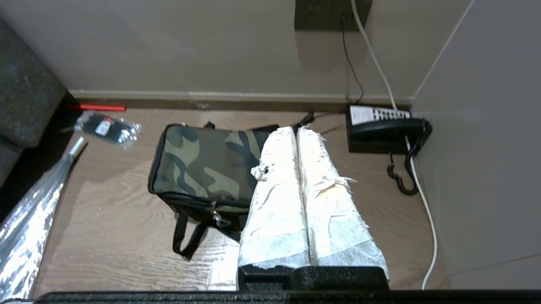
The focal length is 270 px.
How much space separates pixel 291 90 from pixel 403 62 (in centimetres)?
33.1

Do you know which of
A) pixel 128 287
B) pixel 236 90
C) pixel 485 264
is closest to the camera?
pixel 485 264

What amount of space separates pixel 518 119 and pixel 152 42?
2.781 ft

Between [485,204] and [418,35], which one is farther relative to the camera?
[418,35]

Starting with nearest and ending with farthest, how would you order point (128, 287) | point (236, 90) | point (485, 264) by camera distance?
point (485, 264) → point (128, 287) → point (236, 90)

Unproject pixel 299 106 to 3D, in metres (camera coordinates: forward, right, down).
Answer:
(0.916, 0.098, -0.157)

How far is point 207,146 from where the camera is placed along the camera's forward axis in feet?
2.21

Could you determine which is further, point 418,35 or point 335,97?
point 335,97

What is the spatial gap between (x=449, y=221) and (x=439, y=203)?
2.32 inches

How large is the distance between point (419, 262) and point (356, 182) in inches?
10.24

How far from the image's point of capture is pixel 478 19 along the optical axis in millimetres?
586

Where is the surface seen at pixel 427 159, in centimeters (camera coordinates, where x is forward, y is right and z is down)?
(77.8, 45.5, 2.0)

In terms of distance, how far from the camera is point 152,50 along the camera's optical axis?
0.76 meters

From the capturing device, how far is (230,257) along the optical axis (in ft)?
2.31

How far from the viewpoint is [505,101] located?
506mm

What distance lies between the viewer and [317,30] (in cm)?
68.5

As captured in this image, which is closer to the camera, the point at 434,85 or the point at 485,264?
the point at 485,264

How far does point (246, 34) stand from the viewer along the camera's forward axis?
707 millimetres

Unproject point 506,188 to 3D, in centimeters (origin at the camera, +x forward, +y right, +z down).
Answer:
(49.7, 44.2, 6.7)

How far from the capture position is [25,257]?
68.4 cm

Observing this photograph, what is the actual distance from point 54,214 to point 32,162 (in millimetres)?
217

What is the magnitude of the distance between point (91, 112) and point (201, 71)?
46.1 centimetres

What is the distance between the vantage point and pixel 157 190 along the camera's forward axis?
2.048ft
